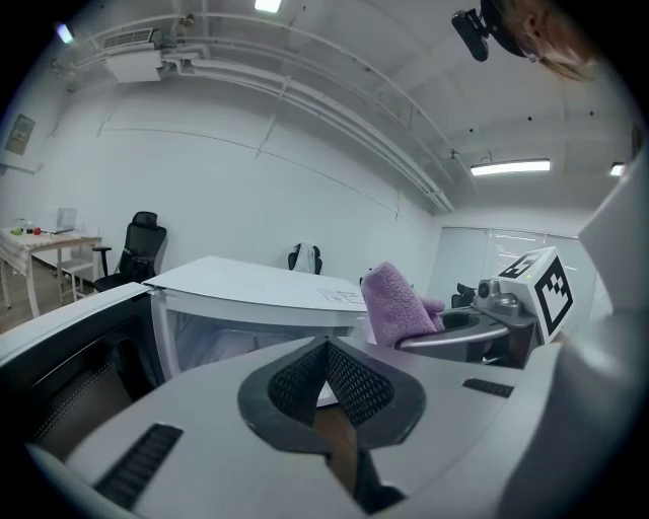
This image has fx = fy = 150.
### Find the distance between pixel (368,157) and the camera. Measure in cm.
226.8 cm

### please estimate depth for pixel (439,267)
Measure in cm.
286.5 cm

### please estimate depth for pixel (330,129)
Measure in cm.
191.9 cm

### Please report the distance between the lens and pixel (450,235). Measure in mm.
2731 mm

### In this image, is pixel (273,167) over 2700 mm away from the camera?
No

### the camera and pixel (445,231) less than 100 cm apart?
No

